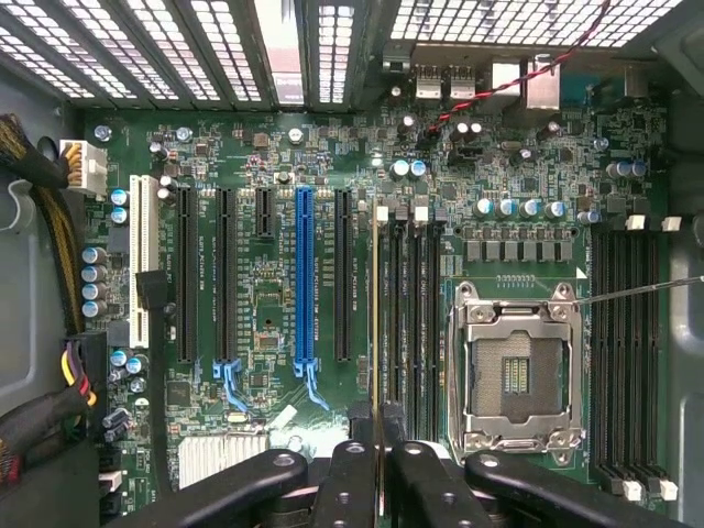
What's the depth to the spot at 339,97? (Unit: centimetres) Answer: That's 21.3 centimetres.
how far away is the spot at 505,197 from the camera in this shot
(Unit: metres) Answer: Its depth is about 0.238 metres.
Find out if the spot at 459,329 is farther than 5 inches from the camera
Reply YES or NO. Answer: YES
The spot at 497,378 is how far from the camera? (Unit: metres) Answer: About 0.236 metres from the camera.
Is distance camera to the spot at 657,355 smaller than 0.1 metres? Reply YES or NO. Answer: NO
